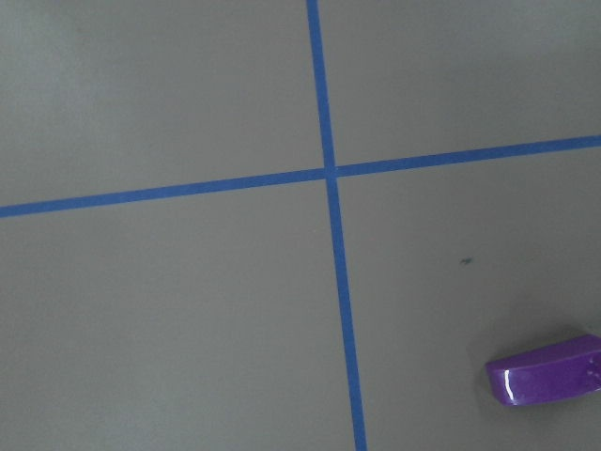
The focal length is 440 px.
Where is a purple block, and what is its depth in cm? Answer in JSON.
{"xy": [558, 371], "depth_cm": 35.2}
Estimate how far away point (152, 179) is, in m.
0.393
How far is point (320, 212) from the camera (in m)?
0.391
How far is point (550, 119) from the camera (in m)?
0.392
